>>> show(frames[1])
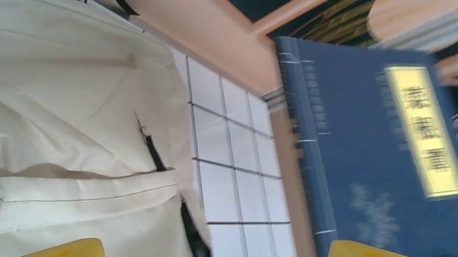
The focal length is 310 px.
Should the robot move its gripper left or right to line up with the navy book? Right
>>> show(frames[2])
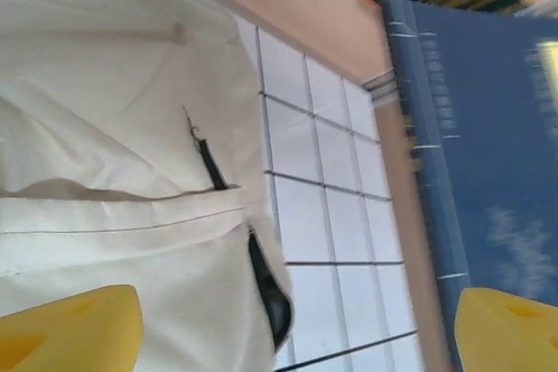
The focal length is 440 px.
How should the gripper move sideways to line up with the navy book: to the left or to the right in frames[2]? Right
